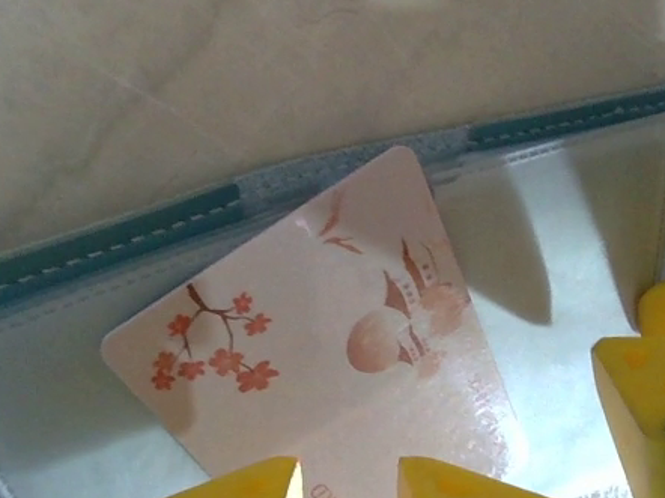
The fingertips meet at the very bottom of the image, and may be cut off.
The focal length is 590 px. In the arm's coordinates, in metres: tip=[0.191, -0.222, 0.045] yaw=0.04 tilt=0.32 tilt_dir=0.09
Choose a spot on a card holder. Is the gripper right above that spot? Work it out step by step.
Card holder: pixel (561, 220)
Where the gripper would land: (322, 425)
Offset right in the picture ≈ 0.050 m
Offset up in the picture ≈ 0.031 m
Picture right, in the arm's axes = (cos(yaw), sin(yaw)) = (cos(0.04), sin(0.04)) = (0.999, 0.040)
Picture up, in the arm's axes = (-sin(yaw), cos(yaw)) = (-0.040, 0.999)
Move = offset right × picture right + offset up × picture up = 0.050 × (0.999, 0.040) + 0.031 × (-0.040, 0.999) = (0.049, 0.033) m
Target = tip + move = (0.191, -0.222) + (0.049, 0.033) = (0.240, -0.189) m
Length of the move = √(0.049² + 0.033²) = 0.059 m
Lined up (within 0.02 m)? 0.059 ≥ 0.02, so no
